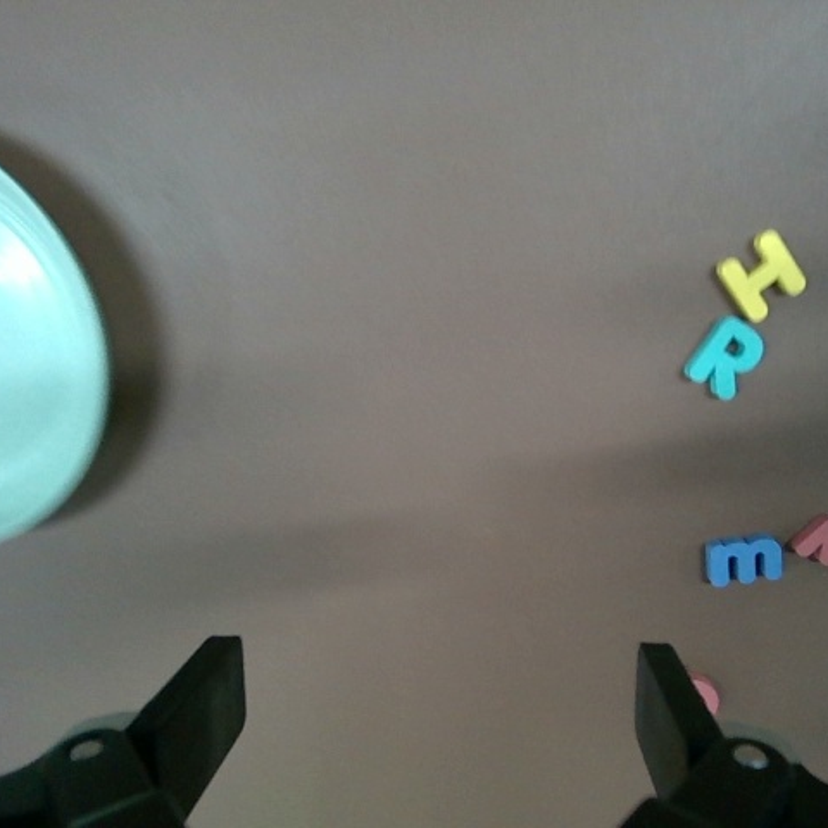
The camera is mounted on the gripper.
Query: Is the blue letter at 732,349's width bigger than 6 centimeters?
Result: no
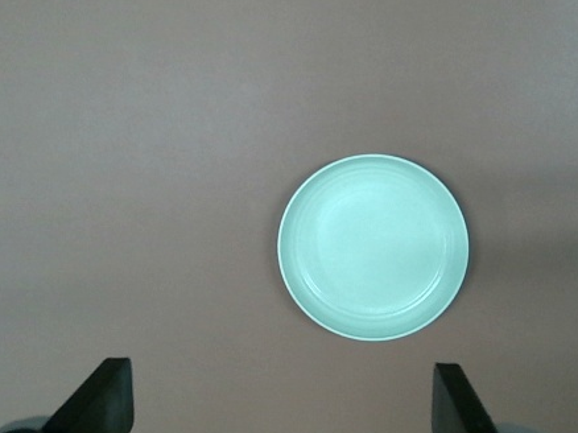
Query: Is the mint green plate's width bigger than 43 centimeters?
Result: no
